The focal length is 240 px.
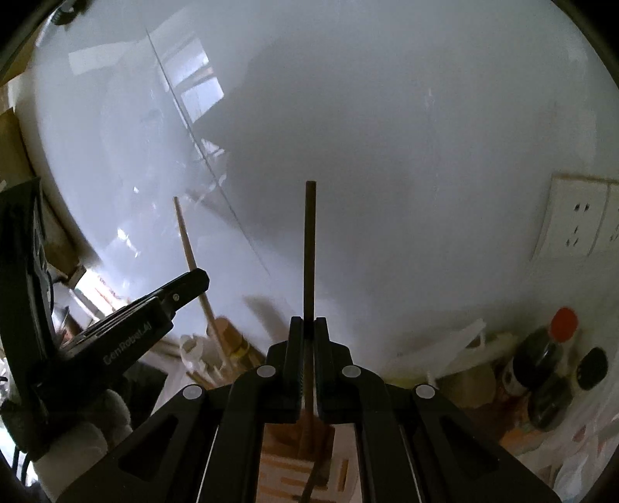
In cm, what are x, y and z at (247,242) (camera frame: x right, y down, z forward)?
(-6.1, -2.0, 22.6)

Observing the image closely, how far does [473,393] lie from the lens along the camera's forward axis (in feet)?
0.654

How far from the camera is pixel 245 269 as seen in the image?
0.825ft

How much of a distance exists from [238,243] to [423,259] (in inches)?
6.92

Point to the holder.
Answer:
(279, 472)

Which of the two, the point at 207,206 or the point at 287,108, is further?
the point at 207,206

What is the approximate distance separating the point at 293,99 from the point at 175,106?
0.104 meters

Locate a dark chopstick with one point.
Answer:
[310,240]

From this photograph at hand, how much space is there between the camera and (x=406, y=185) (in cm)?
15.5

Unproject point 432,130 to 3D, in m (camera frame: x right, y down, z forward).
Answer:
(0.081, -0.087, 0.124)

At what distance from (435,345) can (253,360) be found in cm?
22.7

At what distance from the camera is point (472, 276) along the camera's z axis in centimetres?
18.8

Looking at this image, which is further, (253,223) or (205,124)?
(253,223)

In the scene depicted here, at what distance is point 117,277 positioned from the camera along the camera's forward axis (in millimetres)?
367

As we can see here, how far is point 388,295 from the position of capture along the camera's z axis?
0.227 metres

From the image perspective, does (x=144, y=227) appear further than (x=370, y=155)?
Yes

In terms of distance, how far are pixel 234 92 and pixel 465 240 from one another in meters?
0.215

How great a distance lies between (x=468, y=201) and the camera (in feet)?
0.483

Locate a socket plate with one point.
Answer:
(577, 221)

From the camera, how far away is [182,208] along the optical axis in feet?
0.708
